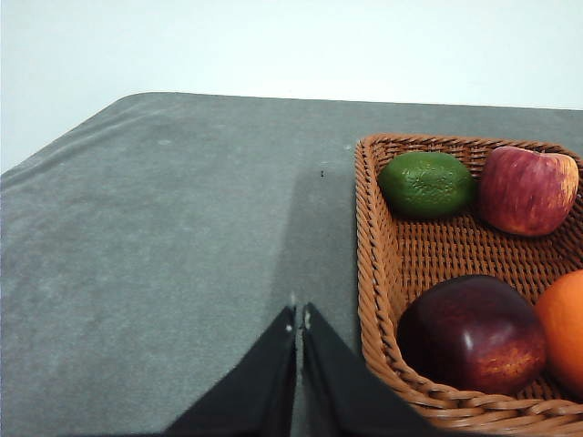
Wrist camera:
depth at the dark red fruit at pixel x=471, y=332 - 19.1 cm
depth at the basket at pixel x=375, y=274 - 22.5 cm
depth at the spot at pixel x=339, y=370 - 8.8 cm
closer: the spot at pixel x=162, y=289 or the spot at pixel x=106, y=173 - the spot at pixel x=162, y=289
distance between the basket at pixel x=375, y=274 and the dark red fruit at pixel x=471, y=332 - 5.6 cm
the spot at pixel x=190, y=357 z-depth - 25.6 cm
